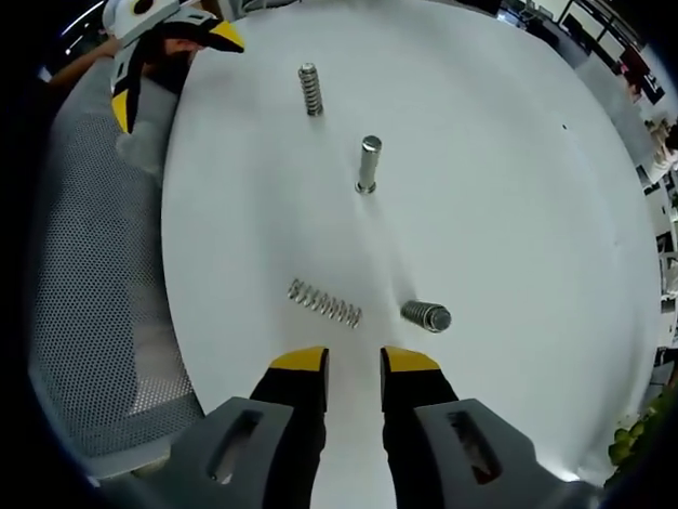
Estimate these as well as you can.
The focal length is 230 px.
Q1. If I drew a straight line from point (313, 238) to point (182, 126), how long would it be in centimetres? Round it.
A1. Approx. 24 centimetres.

Q2. Need the farther of point (313, 238) and point (277, 109) from the camera.
A2. Point (277, 109).

Q3. depth of point (201, 404)
Answer in centimetres. Round it.
A3. Approx. 15 centimetres.

